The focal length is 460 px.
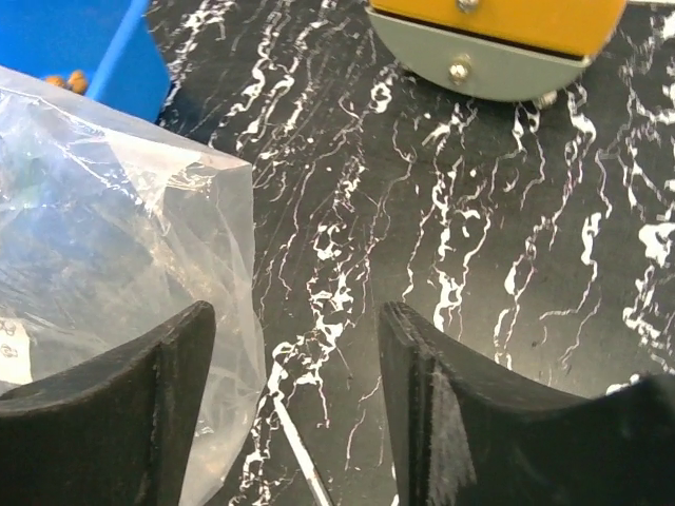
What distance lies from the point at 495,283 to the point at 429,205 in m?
0.103

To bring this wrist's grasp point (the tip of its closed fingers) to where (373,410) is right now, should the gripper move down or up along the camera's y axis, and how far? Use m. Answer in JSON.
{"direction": "down", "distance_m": 0.122}

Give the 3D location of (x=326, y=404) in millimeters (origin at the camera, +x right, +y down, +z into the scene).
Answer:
(-10, 139, 417)

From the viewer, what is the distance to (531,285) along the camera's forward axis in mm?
423

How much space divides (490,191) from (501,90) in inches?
3.94

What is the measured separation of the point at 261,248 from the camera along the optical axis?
494mm

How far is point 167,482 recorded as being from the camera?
0.310 feet

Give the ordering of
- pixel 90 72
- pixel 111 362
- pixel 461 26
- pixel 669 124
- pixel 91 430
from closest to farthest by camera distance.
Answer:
pixel 91 430 < pixel 111 362 < pixel 461 26 < pixel 669 124 < pixel 90 72

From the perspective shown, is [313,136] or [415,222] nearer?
[415,222]

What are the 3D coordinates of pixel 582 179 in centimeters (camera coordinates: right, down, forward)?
(23.8, -7.1, 45.2)

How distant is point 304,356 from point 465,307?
6.24 inches

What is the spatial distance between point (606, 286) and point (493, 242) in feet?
0.338

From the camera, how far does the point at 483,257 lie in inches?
17.38

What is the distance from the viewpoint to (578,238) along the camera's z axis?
43.1 centimetres

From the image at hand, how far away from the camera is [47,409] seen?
0.203ft

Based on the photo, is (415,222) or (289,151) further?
(289,151)

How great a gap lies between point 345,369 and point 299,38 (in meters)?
0.438

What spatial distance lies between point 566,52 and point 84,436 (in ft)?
1.489

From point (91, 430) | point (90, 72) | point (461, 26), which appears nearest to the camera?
point (91, 430)

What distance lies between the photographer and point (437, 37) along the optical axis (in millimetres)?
447

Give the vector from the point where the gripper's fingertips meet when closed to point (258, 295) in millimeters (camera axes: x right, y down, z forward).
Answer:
(-68, 26, 325)

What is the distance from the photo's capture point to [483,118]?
19.76 inches

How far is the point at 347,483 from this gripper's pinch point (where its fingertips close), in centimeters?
29.9

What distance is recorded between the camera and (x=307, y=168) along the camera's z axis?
1.714ft

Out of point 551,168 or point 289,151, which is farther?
point 289,151

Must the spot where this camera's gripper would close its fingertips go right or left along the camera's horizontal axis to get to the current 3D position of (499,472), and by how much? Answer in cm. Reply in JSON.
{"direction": "right", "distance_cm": 3.5}

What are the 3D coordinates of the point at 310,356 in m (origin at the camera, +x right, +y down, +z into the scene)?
(-0.026, 0.099, 0.437)
